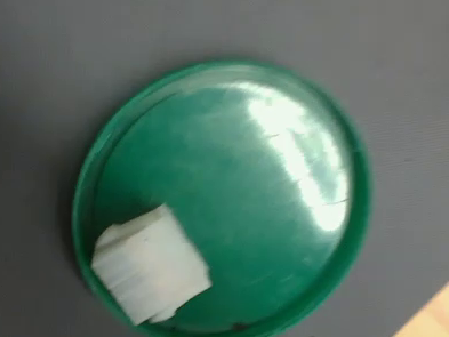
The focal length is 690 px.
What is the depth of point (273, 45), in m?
0.198
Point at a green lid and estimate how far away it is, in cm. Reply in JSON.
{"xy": [238, 144], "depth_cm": 20.4}
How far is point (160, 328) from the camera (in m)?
0.215
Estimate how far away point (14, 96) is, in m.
0.187
